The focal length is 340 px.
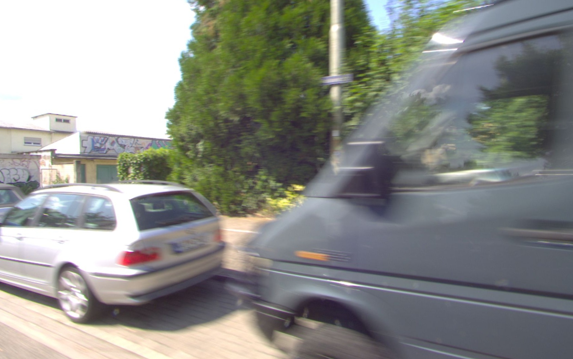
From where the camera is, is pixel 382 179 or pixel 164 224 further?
pixel 164 224

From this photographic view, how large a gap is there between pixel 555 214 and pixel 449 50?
81 centimetres

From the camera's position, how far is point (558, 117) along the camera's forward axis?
2544 millimetres

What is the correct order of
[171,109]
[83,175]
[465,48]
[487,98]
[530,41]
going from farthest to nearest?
1. [83,175]
2. [171,109]
3. [487,98]
4. [465,48]
5. [530,41]

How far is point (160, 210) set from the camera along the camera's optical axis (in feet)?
14.7

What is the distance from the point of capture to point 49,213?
4302mm

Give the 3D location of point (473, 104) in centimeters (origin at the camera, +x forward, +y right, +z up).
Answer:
(290, 161, 62)

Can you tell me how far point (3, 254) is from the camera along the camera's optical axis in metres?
4.35

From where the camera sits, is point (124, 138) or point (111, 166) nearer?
point (111, 166)

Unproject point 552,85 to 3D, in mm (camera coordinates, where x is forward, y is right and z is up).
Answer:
(2569, 2032, 693)

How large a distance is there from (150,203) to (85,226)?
808 mm

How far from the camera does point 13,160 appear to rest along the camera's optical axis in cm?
2022

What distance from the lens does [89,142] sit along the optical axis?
29.6 meters

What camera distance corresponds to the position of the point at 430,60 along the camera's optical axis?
5.07ft

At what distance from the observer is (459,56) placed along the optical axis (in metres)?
1.49

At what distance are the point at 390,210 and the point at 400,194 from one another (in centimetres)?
10

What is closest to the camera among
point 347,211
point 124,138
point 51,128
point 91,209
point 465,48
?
point 465,48

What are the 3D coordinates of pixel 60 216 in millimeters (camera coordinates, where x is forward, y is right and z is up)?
(4241, -2809, -446)

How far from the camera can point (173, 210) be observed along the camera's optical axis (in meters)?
4.09

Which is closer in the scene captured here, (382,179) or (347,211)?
(382,179)

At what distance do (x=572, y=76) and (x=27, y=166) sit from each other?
25641 millimetres

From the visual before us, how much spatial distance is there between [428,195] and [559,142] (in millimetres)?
1840

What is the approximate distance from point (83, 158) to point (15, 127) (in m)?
28.9
